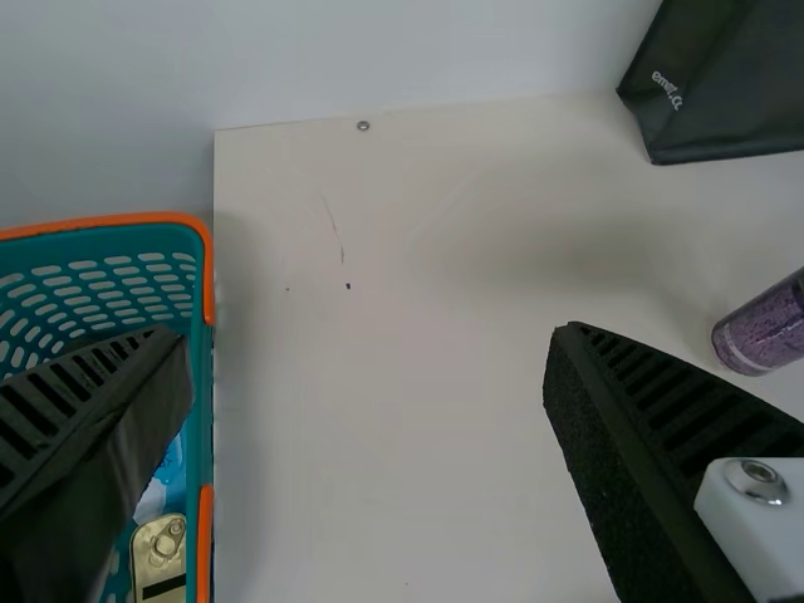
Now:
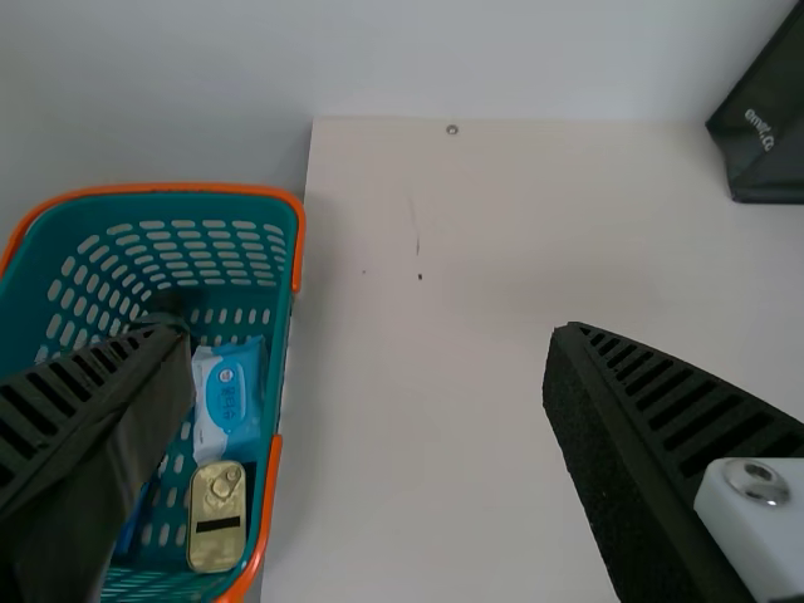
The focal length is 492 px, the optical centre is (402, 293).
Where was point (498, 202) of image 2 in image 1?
[419, 196]
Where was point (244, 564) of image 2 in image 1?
out of view
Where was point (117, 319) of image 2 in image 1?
hidden
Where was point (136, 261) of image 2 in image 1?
[37, 312]
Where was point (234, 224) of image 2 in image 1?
[140, 257]
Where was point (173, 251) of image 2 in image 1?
[79, 295]
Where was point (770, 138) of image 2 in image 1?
[678, 98]
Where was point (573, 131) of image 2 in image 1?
[487, 112]
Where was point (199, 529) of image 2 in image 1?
[145, 595]
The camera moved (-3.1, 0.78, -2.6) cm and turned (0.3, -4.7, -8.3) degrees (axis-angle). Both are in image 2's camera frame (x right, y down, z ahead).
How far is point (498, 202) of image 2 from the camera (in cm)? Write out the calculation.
Same point in image 1: (419, 196)
Lens distortion: small
Corrected for the turn = (419, 196) rotated by (-0.3, 4.7, 8.3) degrees = (473, 204)
Parallax in x = 473 - 498 = -25 px
Pixels from centre = 473 - 402 = 71 px
Depth = (focal length * move right - pixels from centre * move ahead) / parallax = (492 * (-3.1) - 71 * (-2.6)) / (-25) = (-1525.2 - (-184.6)) / (-25) = -1340.6 / (-25) = 53.6 cm
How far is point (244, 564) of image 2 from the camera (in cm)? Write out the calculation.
Same point in image 1: out of view, so can't triangulate
Estimated depth ~ 33.1 cm
